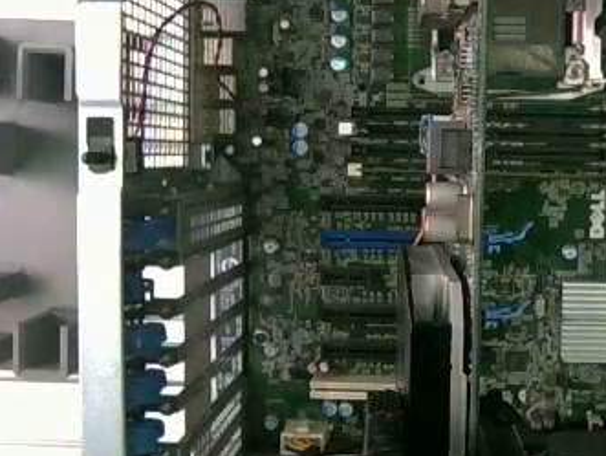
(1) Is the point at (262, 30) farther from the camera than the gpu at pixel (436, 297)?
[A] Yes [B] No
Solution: A
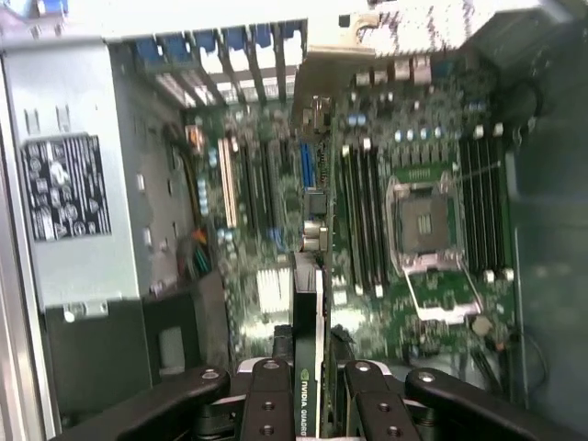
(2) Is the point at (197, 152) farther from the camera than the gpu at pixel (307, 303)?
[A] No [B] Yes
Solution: B
